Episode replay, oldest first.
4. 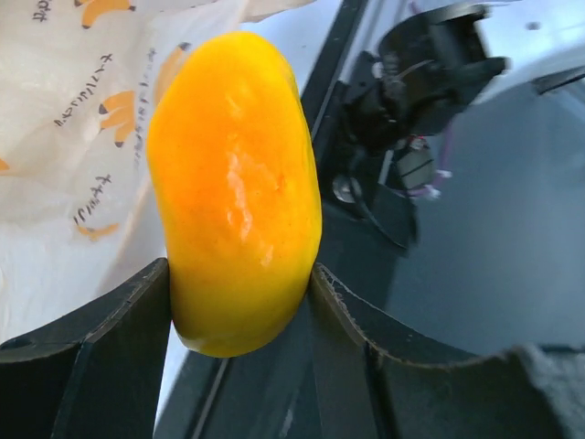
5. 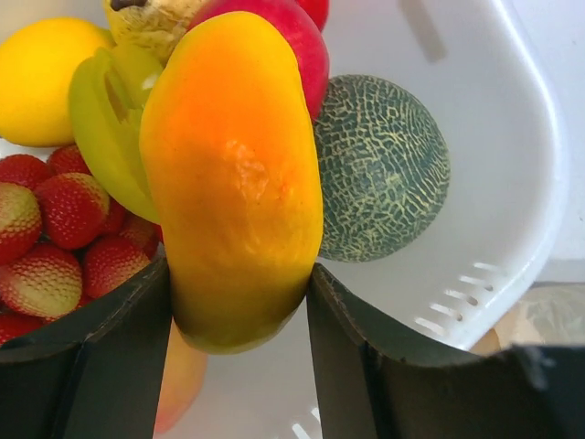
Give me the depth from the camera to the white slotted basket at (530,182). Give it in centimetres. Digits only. 22.9
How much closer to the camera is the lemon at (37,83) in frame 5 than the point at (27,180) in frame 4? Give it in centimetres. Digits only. 8.3
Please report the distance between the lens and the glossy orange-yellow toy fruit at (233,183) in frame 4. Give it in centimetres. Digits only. 12.2
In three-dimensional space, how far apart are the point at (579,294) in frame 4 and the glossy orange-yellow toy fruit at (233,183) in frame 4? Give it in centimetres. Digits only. 57.8
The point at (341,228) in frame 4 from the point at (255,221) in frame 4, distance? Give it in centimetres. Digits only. 27.9
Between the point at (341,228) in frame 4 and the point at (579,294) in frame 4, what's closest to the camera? point at (341,228) in frame 4
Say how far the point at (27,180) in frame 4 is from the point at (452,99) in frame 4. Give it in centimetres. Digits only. 33.0
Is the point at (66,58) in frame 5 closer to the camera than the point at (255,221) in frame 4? No
